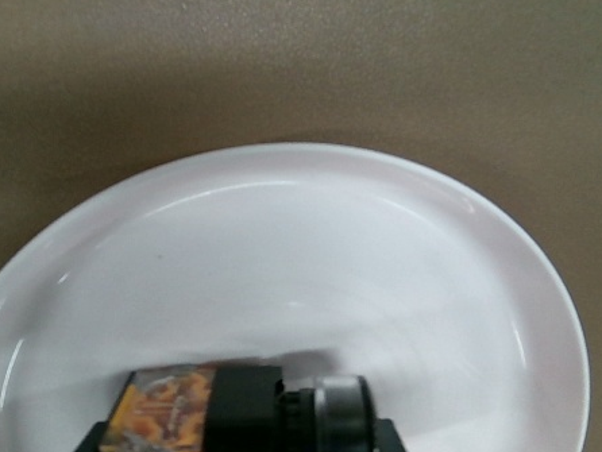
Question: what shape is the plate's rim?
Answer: round, smoothly curved

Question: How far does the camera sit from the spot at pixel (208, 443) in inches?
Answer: 4.6

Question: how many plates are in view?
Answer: just one

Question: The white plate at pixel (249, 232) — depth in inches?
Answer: 5.4

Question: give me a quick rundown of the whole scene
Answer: A shiny white plate sits on a plain brownish surface and is cut off by the edges of the frame. At the bottom there's a dark item with an orange and yellow picture on it, next to black parts and a silver-grey rounded piece. The visible middle of the plate looks empty.

